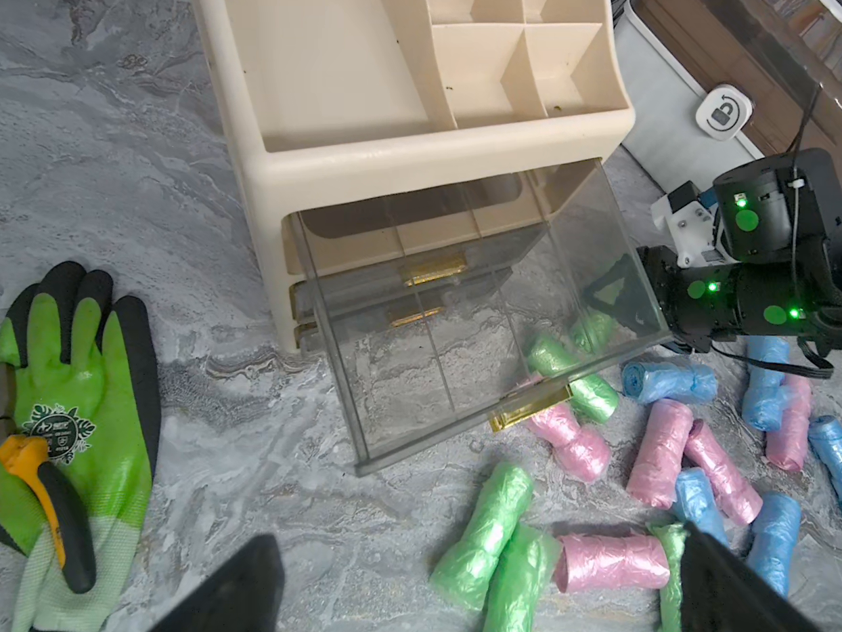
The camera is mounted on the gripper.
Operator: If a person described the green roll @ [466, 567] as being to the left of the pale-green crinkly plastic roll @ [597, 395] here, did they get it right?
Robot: yes
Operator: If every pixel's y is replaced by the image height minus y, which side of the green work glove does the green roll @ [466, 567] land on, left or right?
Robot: right
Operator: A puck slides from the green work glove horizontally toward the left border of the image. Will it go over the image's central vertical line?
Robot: no
